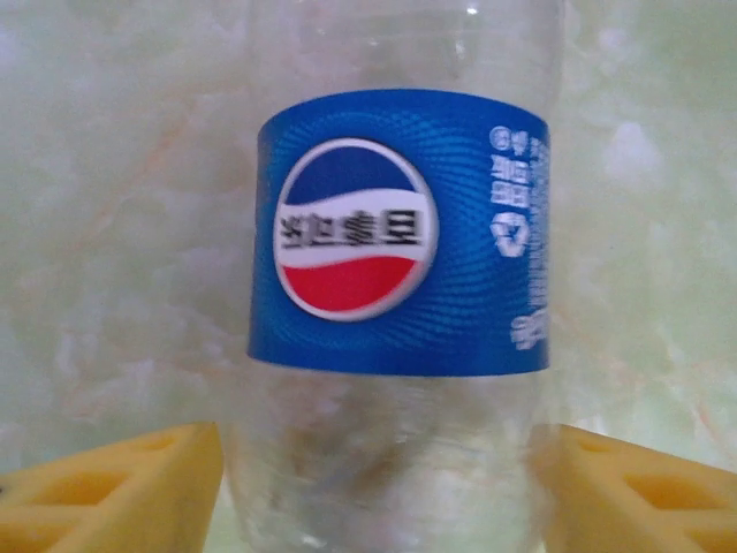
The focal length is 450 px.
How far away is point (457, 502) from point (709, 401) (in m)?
0.08

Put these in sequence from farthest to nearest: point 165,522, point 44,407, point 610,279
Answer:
point 610,279 → point 44,407 → point 165,522

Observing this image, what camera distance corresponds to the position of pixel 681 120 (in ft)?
0.46

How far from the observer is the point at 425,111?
0.260ft

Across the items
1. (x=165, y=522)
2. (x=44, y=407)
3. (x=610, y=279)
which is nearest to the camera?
(x=165, y=522)

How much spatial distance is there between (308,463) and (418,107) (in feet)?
0.28

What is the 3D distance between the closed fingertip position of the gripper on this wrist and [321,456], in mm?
27

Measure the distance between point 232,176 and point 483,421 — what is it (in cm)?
9.3

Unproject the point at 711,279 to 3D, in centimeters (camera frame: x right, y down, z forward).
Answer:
(10.4, 0.1, 13.6)

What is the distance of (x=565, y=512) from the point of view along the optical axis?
7.7 centimetres

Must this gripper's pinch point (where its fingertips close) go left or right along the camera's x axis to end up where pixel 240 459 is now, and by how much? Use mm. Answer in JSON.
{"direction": "left", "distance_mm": 33}

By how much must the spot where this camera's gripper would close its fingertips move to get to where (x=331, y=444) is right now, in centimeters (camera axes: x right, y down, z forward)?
(-1.1, 1.3, 1.9)

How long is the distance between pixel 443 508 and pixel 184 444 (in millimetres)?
71

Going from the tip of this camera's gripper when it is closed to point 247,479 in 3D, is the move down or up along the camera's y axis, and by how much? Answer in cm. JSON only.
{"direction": "down", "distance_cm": 2.0}

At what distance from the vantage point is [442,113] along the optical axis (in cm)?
7.9

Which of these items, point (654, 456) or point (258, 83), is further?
point (258, 83)

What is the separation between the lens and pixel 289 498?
11.1 centimetres

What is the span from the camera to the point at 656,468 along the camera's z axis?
70 millimetres

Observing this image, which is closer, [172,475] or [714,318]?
[172,475]

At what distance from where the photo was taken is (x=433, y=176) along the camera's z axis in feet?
0.26

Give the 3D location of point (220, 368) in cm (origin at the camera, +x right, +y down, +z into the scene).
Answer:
(-3.7, 2.3, 11.3)

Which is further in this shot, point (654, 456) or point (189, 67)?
point (189, 67)

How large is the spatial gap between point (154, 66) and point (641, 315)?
153 mm

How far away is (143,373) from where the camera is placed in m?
0.11

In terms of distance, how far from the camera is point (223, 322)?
0.11 meters

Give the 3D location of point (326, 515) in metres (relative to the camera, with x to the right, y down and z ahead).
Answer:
(-0.010, 0.059, 0.112)

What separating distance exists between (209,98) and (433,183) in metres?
0.07
